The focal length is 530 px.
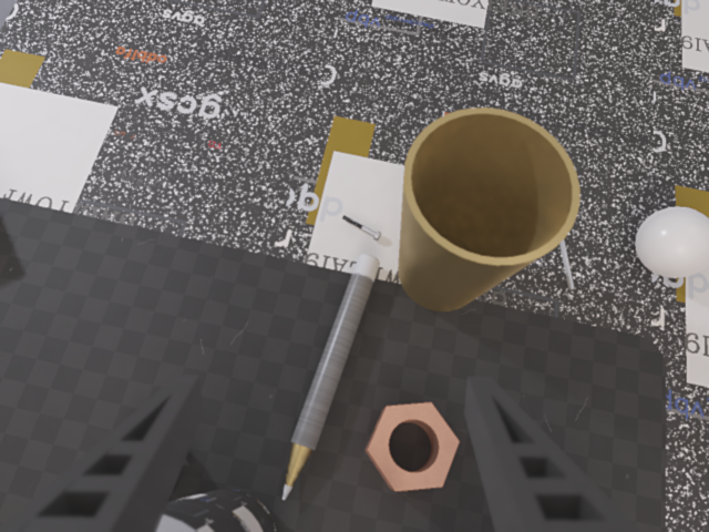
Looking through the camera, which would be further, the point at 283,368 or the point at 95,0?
the point at 95,0

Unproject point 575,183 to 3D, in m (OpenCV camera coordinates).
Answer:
(0.088, -0.033, 0.211)

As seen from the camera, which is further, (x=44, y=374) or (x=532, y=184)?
(x=44, y=374)

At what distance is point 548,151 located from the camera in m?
0.220

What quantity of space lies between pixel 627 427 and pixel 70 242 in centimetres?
32.4

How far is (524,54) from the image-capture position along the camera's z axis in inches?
14.37

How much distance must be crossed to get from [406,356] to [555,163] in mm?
128

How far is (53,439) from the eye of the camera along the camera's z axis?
0.266 m

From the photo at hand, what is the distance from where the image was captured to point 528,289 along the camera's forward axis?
0.306m

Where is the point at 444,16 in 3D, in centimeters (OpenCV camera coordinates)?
(6.4, -17.6, 37.4)

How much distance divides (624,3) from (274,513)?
1.347ft

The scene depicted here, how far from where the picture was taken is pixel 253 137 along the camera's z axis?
1.091 feet

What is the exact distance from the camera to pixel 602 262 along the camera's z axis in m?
0.314

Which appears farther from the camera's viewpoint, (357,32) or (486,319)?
(357,32)

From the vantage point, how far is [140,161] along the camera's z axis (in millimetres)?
323

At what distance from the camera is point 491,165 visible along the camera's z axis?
0.816ft

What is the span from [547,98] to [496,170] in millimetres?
138
